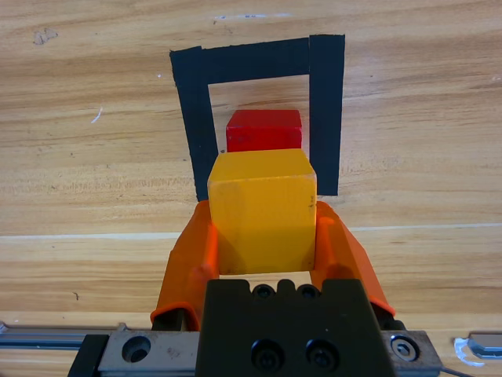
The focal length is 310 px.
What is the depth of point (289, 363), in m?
0.063
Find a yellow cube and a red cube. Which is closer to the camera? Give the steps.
Yellow cube: at (263, 206), depth ≈ 11.6 cm
Red cube: at (264, 129), depth ≈ 15.9 cm
Comparison: 11.6 < 15.9
Answer: yellow cube
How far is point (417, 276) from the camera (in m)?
0.246
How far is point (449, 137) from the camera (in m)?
0.192
